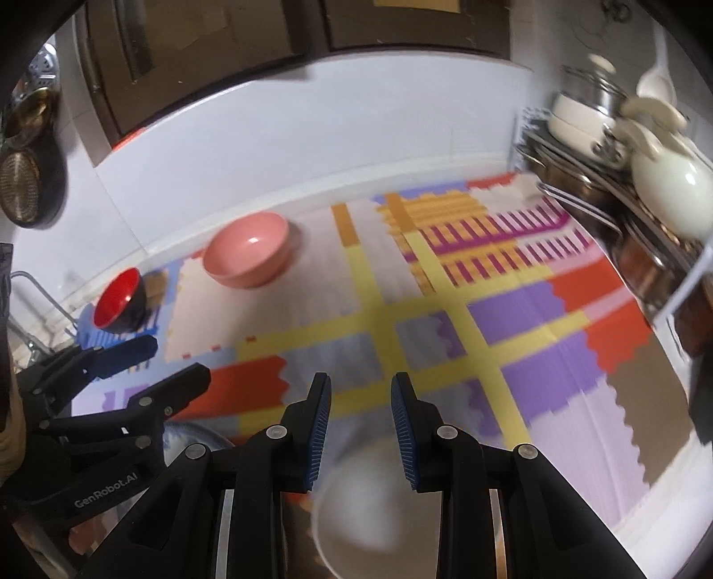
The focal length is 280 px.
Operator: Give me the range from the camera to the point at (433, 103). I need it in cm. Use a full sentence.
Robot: The distance between the lens and the point at (433, 103) is 31.6cm.
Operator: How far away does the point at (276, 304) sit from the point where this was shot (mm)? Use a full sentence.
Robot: The range from the camera to the point at (276, 304) is 312mm.
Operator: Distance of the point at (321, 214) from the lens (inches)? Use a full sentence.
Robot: From the viewpoint of this photo, the point at (321, 214) is 15.5in away.
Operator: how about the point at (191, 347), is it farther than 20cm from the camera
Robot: yes
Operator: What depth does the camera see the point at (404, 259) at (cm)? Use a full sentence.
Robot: The point at (404, 259) sits 33.0cm from the camera.
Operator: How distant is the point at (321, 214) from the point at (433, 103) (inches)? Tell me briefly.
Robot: Straight-line distance, the point at (433, 103) to the point at (321, 214): 9.6in.
